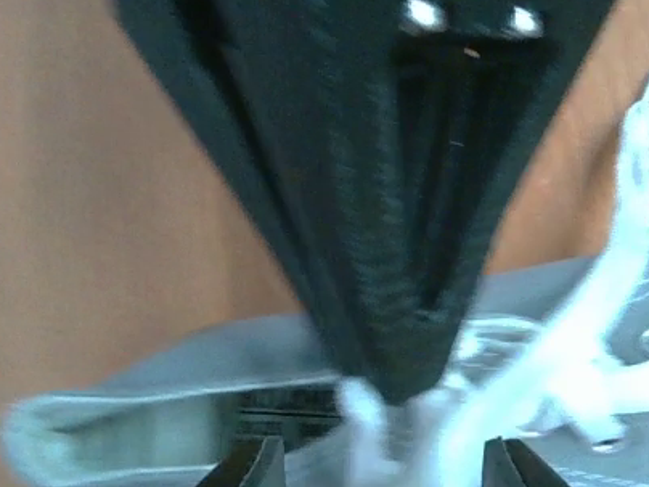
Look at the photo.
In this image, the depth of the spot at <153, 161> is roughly twenty-three centimetres.
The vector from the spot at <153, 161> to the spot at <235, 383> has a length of twelve centimetres.
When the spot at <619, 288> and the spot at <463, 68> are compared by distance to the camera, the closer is the spot at <463, 68>.
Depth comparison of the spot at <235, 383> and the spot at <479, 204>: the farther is the spot at <235, 383>.
